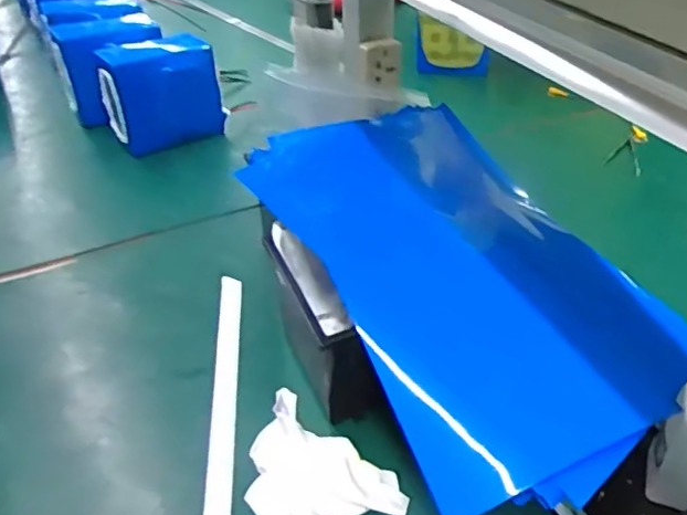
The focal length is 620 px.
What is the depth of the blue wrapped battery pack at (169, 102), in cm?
94.3
